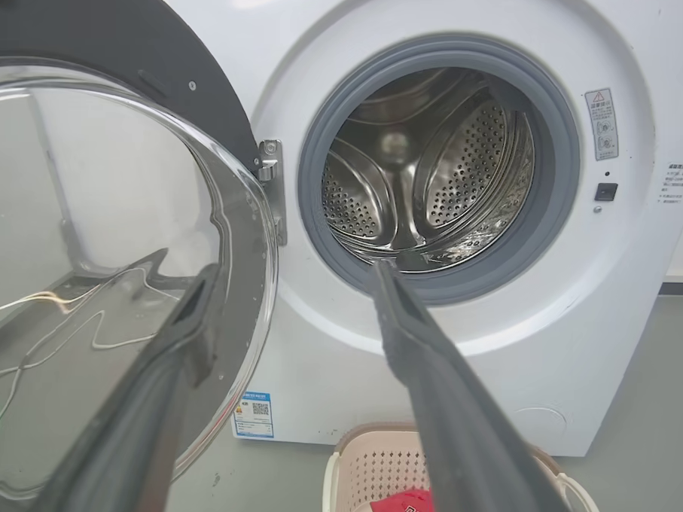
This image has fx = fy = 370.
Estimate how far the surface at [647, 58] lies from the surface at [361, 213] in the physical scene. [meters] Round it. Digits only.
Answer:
0.56
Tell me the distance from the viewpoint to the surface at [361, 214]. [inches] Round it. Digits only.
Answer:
34
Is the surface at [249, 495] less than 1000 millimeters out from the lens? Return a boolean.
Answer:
true
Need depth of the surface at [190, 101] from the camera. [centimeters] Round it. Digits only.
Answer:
31
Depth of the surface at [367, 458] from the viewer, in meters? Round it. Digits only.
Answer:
0.56
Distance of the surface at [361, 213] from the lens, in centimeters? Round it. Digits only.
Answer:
87
